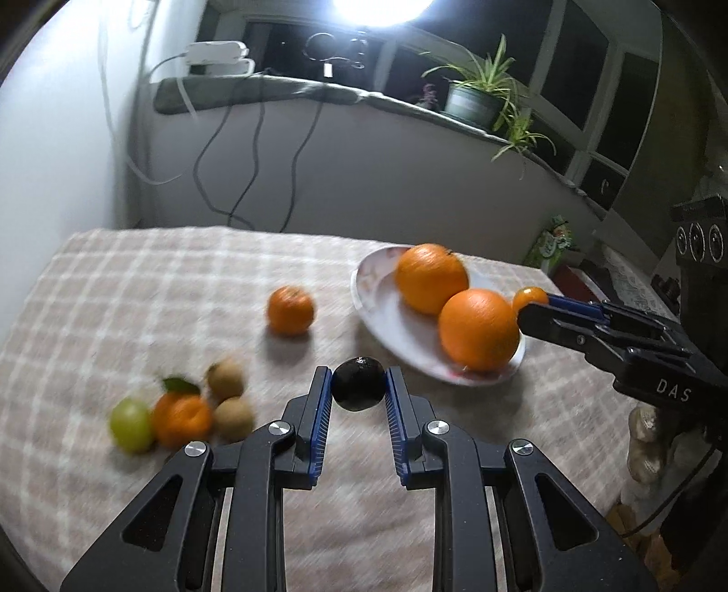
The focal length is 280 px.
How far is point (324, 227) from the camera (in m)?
0.645
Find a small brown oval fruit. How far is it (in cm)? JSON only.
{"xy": [233, 416], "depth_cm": 13.9}
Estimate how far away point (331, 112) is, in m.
0.456
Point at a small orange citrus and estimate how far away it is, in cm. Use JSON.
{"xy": [478, 327], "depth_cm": 18.4}
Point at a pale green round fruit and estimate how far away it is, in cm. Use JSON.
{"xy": [137, 416], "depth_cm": 11.6}
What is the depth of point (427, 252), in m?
0.249
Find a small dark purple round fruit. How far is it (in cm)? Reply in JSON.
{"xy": [357, 381], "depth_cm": 11.0}
